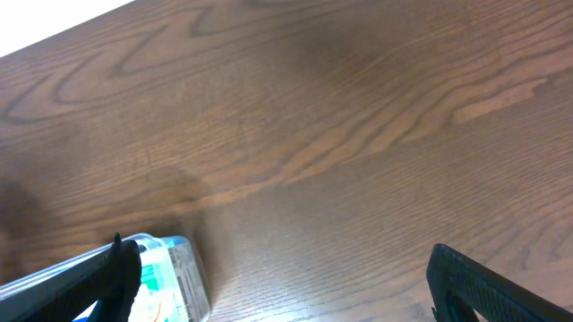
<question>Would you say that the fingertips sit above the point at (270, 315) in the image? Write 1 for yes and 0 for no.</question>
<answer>1.</answer>
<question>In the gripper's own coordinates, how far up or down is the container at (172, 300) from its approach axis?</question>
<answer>Shift 207 mm down.</answer>
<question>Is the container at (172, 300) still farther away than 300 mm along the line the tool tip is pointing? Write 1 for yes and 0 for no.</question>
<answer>0</answer>
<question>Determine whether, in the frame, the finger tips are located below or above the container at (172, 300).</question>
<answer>The finger tips appear above the container at (172, 300) in the frame.</answer>
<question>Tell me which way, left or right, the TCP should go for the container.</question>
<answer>Left, as far as I can tell.</answer>
